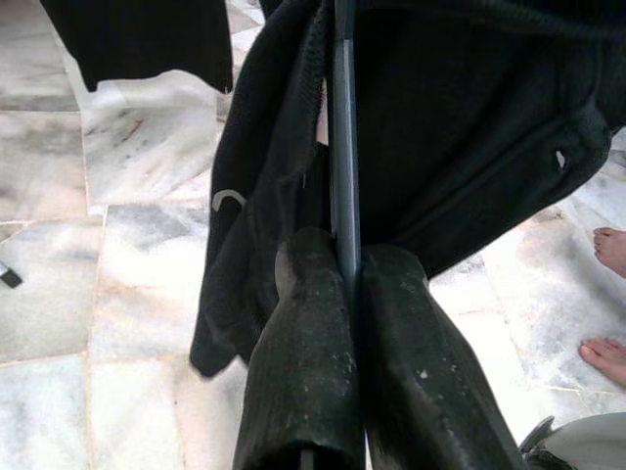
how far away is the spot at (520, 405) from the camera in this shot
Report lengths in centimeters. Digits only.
82.2

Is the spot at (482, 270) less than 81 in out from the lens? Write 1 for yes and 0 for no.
1

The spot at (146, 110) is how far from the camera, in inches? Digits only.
43.2

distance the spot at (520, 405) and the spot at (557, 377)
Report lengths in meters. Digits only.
0.118

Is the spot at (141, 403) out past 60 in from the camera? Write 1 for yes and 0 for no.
0

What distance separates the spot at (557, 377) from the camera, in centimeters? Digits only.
86.4

